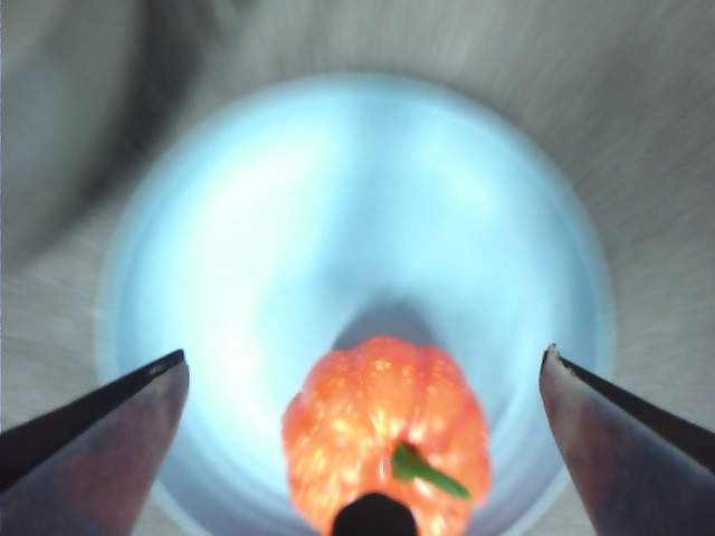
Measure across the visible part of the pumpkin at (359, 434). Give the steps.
Actual size ~ 7.4 cm
Opposite edges: (283, 434), (487, 434)
Size in the image = 487 - 283 = 204 px
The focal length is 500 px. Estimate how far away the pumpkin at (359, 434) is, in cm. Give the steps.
Distance from the camera = focal length * actual size / size in the image = 500 * 7.4 / 204 = 18.1 cm
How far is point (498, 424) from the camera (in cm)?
22.8
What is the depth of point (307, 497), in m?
0.18
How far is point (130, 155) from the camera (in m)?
0.22
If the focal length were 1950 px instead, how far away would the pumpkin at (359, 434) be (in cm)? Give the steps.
Distance from the camera = focal length * actual size / size in the image = 1950 * 7.4 / 204 = 70.7 cm
